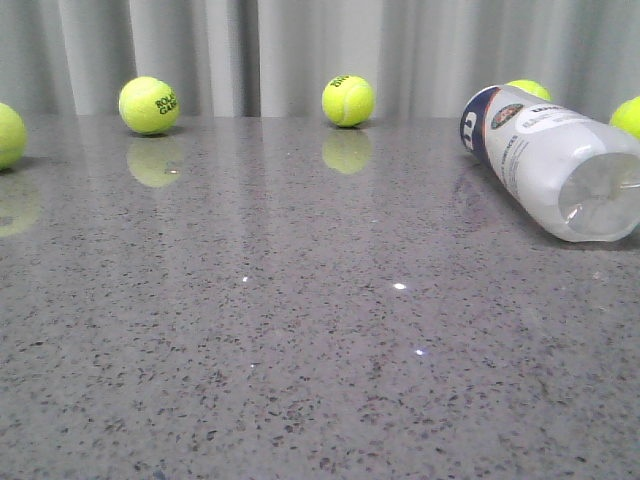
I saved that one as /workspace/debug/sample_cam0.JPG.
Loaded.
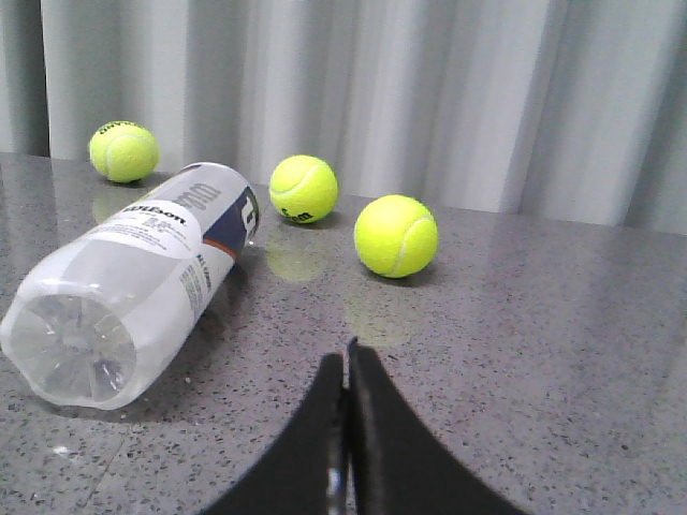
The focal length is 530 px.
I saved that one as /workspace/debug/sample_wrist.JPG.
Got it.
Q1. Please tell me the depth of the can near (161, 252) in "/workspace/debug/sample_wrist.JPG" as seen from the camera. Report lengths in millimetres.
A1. The depth is 261 millimetres.

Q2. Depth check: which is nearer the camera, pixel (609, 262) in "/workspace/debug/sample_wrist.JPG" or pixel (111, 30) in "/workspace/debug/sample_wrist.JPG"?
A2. Pixel (609, 262) in "/workspace/debug/sample_wrist.JPG" is in front.

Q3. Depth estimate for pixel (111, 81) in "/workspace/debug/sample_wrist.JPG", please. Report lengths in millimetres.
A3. Pixel (111, 81) in "/workspace/debug/sample_wrist.JPG" sits about 647 millimetres away.

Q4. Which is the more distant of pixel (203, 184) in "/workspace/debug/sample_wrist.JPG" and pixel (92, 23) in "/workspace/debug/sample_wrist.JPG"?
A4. I'd go with pixel (92, 23) in "/workspace/debug/sample_wrist.JPG".

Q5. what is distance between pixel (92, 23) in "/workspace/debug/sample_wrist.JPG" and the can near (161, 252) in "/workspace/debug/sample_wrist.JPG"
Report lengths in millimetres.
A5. The distance is about 483 millimetres.

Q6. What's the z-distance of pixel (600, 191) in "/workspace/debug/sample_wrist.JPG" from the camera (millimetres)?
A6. The camera is 661 millimetres from pixel (600, 191) in "/workspace/debug/sample_wrist.JPG".

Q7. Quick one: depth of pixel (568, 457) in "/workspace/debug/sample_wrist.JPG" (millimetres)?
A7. I'd estimate 252 millimetres.

